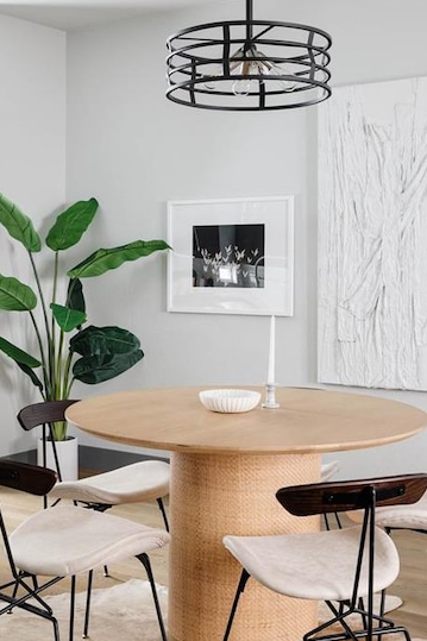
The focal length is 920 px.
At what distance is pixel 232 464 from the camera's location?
295 centimetres

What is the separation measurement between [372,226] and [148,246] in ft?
4.62

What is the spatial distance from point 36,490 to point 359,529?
99cm

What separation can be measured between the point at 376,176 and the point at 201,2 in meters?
1.55

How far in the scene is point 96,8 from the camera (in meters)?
5.37

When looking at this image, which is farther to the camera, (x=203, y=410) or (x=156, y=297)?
(x=156, y=297)

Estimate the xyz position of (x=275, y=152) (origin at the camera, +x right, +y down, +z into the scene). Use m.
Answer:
(0.34, -0.93, 5.04)

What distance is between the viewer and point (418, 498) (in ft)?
8.15

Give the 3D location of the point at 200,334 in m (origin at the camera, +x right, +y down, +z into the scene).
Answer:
(-0.08, 0.08, 5.39)

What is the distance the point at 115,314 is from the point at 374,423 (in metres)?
3.13

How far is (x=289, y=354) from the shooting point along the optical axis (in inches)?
198

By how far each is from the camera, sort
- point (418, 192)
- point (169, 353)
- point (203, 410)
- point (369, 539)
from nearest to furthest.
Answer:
point (369, 539) < point (203, 410) < point (418, 192) < point (169, 353)

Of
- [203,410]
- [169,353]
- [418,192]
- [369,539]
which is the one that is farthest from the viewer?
[169,353]

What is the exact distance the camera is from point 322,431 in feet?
9.20

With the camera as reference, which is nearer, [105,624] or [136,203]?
[105,624]

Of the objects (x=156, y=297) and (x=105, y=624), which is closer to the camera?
(x=105, y=624)

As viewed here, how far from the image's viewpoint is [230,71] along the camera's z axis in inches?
112

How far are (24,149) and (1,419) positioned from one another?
168 cm

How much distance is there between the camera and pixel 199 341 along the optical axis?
5406 mm

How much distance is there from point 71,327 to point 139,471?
190 centimetres

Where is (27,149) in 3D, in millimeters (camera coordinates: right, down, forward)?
(-1171, -1082, 5754)

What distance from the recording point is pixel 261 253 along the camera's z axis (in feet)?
16.7

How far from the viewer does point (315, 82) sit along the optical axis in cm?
282
